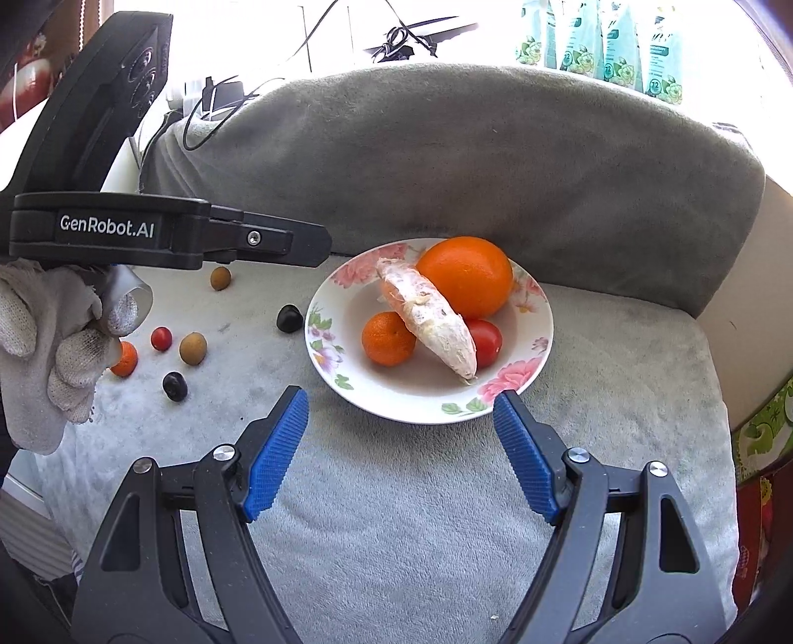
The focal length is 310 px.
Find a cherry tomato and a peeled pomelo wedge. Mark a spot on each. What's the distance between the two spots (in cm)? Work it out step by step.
Cherry tomato: pixel (487, 341), depth ≈ 19.1 cm
Peeled pomelo wedge: pixel (431, 317), depth ≈ 17.8 cm
Offset in the image plane ≈ 4.1 cm
Depth offset = 19.1 − 17.8 = 1.3 cm
Straight-line distance = √(offset in the image plane² + depth offset²) = √(4.1² + 1.3²) = 4.3 cm
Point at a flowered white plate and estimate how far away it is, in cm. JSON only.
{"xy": [540, 347], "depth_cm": 18.1}
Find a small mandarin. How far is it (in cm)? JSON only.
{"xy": [388, 338], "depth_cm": 19.6}
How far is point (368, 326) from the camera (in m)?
0.20
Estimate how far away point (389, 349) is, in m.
0.20
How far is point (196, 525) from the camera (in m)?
0.13
